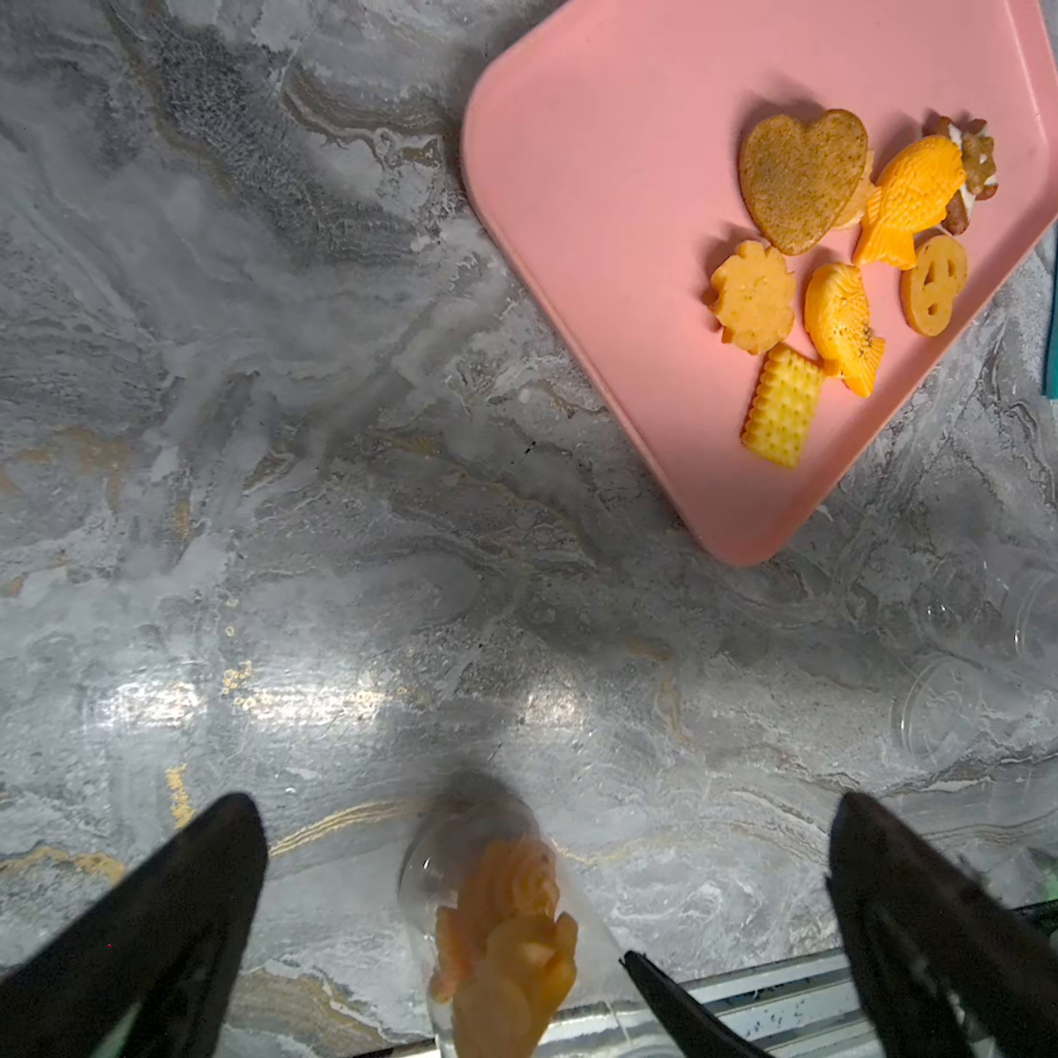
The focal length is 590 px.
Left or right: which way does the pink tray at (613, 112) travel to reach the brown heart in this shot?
right
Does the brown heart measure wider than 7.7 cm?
no
